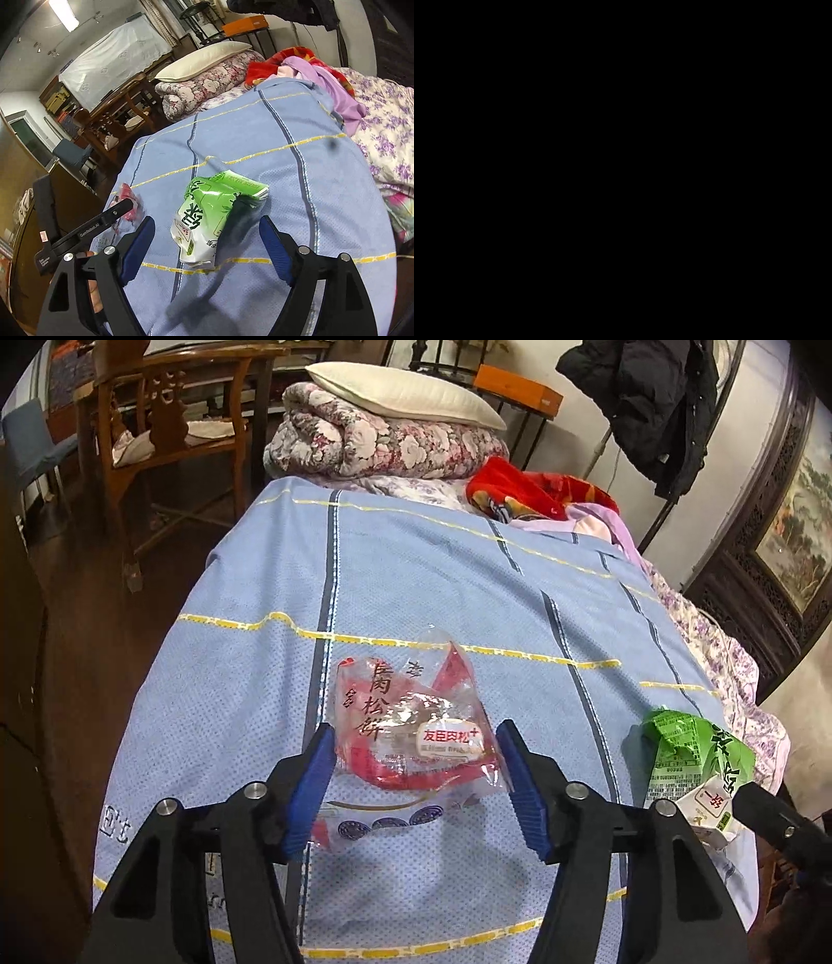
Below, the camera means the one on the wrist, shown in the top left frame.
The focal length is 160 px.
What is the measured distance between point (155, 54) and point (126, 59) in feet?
1.837

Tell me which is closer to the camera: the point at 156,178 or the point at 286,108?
the point at 286,108

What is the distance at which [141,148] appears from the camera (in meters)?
0.409

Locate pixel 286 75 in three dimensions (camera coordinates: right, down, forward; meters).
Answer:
(0.251, -0.322, 0.390)

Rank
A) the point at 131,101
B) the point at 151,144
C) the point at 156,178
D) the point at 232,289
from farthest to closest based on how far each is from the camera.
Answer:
1. the point at 131,101
2. the point at 151,144
3. the point at 156,178
4. the point at 232,289

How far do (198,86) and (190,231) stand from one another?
0.903 metres

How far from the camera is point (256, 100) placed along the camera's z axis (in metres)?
0.299

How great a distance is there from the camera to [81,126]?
2.630ft

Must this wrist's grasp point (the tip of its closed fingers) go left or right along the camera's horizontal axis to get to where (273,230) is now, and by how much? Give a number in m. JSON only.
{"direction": "right", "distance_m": 0.040}

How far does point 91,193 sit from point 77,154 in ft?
4.182

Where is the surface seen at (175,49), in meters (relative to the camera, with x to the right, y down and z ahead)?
(-0.603, -2.333, 2.210)

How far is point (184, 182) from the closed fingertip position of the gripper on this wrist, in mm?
120

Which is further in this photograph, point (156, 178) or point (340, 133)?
point (156, 178)

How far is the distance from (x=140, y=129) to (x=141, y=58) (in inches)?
88.32

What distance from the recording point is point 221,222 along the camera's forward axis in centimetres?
11.6

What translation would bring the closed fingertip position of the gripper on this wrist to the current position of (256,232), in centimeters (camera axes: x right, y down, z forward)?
(4.4, 1.7, 1.0)

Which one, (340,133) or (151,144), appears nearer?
(340,133)

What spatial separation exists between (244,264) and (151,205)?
0.176 meters

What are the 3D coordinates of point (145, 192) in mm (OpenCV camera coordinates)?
(-113, 30, 273)

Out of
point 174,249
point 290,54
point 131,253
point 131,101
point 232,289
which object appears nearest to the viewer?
point 131,253

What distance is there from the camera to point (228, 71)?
2.820 ft

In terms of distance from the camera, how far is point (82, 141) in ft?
7.325

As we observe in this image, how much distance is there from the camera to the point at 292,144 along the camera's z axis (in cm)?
18.7

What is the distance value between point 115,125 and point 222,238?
101.0 centimetres

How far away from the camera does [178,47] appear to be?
2090 millimetres

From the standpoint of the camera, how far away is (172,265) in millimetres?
161

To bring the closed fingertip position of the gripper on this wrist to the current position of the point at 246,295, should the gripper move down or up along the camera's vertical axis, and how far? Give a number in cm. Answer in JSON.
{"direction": "down", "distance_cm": 6.8}
